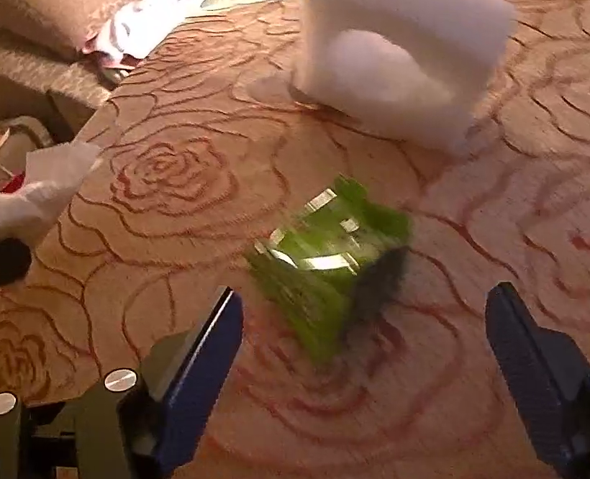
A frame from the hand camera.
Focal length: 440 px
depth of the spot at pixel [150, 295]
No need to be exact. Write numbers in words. Eighteen centimetres.
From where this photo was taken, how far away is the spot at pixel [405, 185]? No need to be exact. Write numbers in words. Eighteen centimetres.
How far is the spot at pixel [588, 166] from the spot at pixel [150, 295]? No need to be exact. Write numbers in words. Nineteen centimetres.
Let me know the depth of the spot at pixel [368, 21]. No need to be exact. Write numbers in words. Fourteen centimetres.
